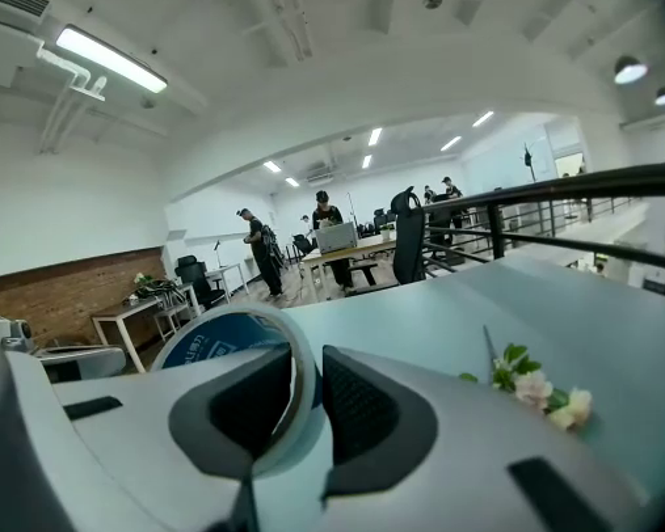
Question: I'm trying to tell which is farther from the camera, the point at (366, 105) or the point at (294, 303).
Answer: The point at (294, 303).

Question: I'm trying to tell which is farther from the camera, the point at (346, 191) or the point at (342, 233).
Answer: The point at (346, 191).

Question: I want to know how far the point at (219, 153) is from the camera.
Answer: 2.24 m.

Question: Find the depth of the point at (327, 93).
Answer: 2.00 m.

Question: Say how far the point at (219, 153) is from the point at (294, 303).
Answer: 2.49 m.

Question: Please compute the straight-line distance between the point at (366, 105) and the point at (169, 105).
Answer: 2.75 m.

